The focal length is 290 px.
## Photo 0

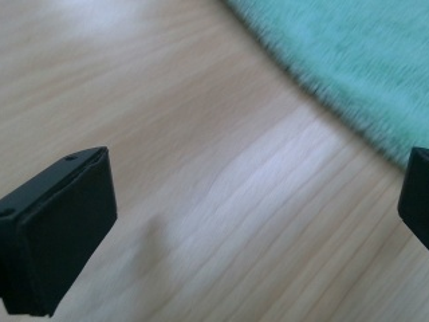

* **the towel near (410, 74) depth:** 148mm.
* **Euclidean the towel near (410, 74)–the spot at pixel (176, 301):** 161mm.
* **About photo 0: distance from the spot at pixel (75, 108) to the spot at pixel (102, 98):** 14mm.
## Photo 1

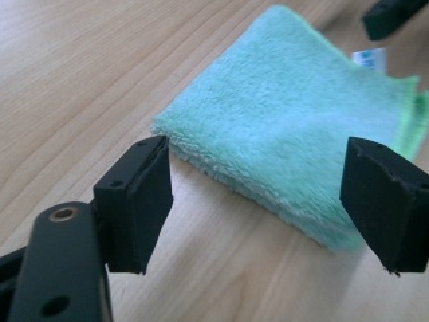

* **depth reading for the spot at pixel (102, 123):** 175mm.
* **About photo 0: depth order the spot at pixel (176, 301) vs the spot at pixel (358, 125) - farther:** The spot at pixel (358, 125).
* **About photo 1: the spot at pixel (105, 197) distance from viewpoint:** 77mm.
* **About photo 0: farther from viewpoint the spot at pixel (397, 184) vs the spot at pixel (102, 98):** The spot at pixel (102, 98).
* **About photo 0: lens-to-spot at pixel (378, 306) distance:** 104mm.
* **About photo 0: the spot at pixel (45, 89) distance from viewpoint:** 158mm.
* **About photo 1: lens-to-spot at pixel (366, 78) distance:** 182mm.
